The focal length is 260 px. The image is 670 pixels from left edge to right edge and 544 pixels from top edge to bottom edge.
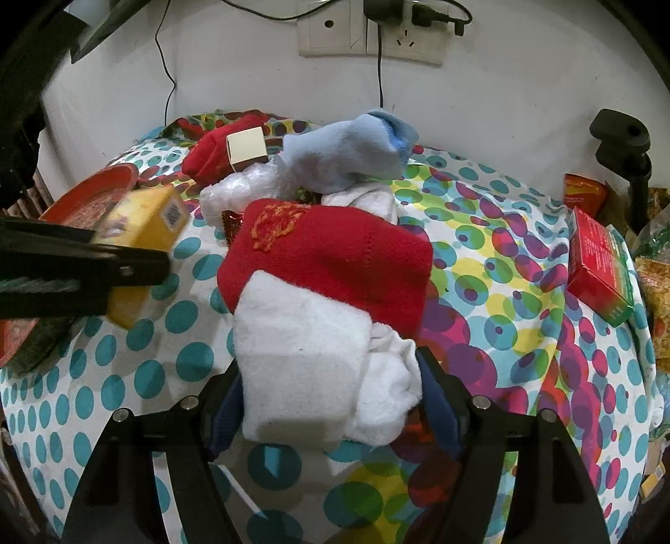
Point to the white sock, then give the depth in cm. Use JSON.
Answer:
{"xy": [302, 356], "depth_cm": 8.1}

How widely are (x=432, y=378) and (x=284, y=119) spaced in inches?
13.90

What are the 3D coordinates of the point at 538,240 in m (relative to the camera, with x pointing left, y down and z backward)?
(-0.185, -0.040, -0.177)

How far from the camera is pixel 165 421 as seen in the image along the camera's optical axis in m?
0.061

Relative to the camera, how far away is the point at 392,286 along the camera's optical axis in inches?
4.15

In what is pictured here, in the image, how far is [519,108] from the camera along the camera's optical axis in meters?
0.179

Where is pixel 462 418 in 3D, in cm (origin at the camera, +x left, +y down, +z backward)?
(-3.9, 4.1, -6.5)

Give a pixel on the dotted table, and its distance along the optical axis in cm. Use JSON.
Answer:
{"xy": [125, 376], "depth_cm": 11.2}

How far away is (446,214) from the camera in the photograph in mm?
192

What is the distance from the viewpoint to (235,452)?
9.4cm

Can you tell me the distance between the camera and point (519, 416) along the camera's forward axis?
6.2cm

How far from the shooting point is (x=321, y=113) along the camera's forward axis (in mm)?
283

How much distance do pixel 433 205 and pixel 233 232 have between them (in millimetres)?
160

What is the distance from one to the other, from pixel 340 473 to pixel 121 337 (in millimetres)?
159

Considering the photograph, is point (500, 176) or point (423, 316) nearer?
point (423, 316)

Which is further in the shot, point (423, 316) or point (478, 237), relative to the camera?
point (478, 237)

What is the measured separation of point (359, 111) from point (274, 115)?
0.402ft

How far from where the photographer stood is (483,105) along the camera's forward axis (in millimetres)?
199

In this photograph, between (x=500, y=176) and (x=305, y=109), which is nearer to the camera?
(x=500, y=176)
